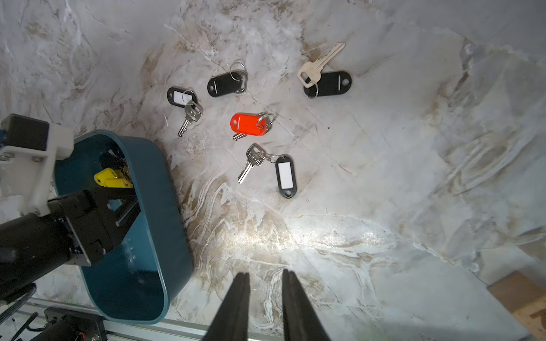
Looking at this photo, what's the depth of the surface at (x=241, y=82)?
It's roughly 23.8 cm from the lens.

Looking at this photo, what's the depth of the surface at (x=300, y=217)?
It's roughly 24.3 cm from the lens.

Looking at this photo, what's the depth of the surface at (x=354, y=54)?
It's roughly 20.2 cm from the lens.

